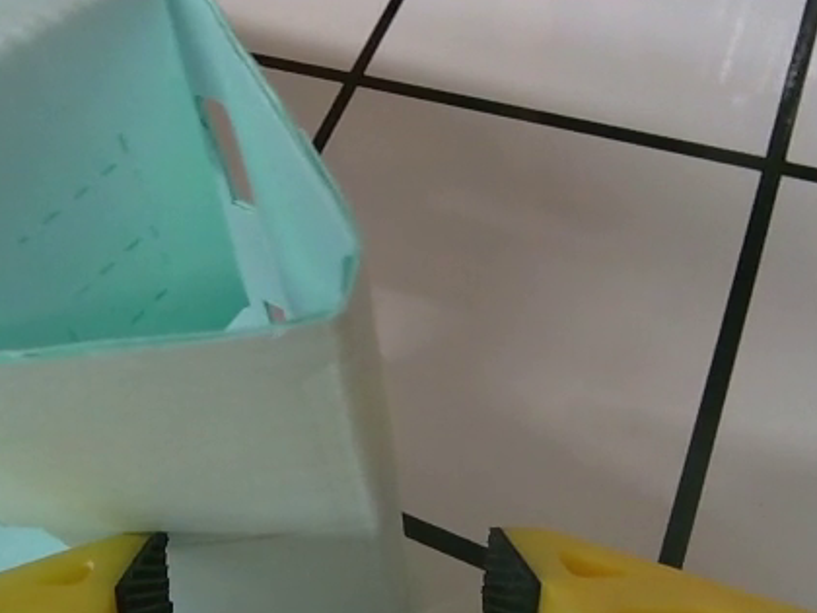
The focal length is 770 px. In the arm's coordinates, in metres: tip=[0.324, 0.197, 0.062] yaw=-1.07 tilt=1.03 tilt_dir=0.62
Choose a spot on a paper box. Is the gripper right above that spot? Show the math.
Paper box: at (251, 432)
Going straight down, the gripper lands at: (325, 574)
Offset right in the picture ≈ -0.001 m
Offset up in the picture ≈ 0.006 m
Picture right, in the arm's axes = (cos(yaw), sin(yaw)) = (cos(-1.07), sin(-1.07)) = (0.480, -0.877)
Picture up, in the arm's axes = (-sin(yaw), cos(yaw)) = (0.877, 0.480)
Move = offset right × picture right + offset up × picture up = -0.001 × (0.480, -0.877) + 0.006 × (0.877, 0.480) = (0.005, 0.004) m
Target = tip + move = (0.324, 0.197) + (0.005, 0.004) = (0.329, 0.201) m
Length of the move = √(0.005² + 0.004²) = 0.006 m
Lined up (within 0.02 m)? 0.006 < 0.02, so yes
